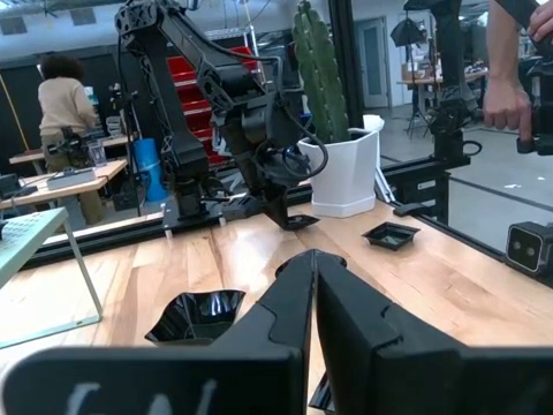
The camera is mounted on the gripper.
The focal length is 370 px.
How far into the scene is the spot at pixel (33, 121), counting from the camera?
About 342.3 cm
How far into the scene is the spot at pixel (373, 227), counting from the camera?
About 61.9 cm
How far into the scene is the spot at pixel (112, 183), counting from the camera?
About 209.3 cm
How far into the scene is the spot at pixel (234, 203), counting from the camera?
About 77.2 cm
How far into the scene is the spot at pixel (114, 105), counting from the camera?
About 359.5 cm
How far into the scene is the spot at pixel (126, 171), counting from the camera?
About 242.7 cm
